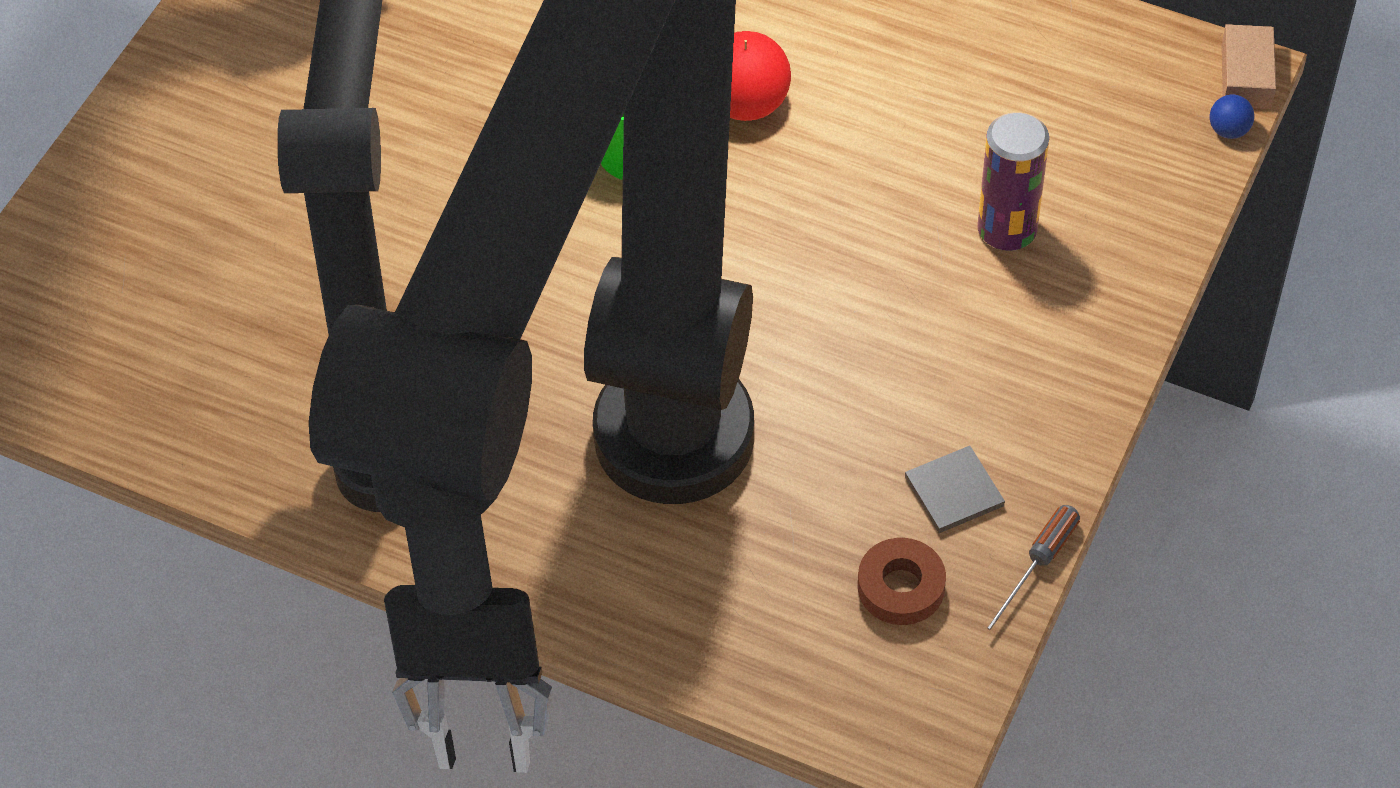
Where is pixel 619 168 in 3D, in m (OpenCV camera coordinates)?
(-0.072, -0.202, 2.522)

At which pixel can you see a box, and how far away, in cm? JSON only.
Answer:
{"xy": [1249, 64], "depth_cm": 255.7}

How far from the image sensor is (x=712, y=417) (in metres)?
2.311

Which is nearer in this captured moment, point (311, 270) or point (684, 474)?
point (684, 474)

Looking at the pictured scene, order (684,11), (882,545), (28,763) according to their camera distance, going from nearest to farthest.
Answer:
(684,11)
(882,545)
(28,763)

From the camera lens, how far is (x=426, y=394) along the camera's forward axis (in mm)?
1710

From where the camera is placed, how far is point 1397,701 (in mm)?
3121

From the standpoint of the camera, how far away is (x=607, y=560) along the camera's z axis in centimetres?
231.0

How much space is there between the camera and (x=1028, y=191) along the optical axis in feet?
7.904

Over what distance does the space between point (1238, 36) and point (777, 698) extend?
791 mm

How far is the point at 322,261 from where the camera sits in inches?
83.91

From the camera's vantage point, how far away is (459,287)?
1749 millimetres

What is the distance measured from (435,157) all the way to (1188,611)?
111.8 centimetres

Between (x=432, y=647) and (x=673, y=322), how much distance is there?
16.92 inches

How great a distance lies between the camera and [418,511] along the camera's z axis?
5.773ft

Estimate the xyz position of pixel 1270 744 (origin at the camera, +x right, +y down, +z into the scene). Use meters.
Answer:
(0.628, 0.386, 3.095)

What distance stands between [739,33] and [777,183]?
14.0cm

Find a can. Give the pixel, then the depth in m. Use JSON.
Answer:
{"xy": [1012, 181], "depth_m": 2.395}

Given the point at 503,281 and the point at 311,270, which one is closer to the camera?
the point at 503,281
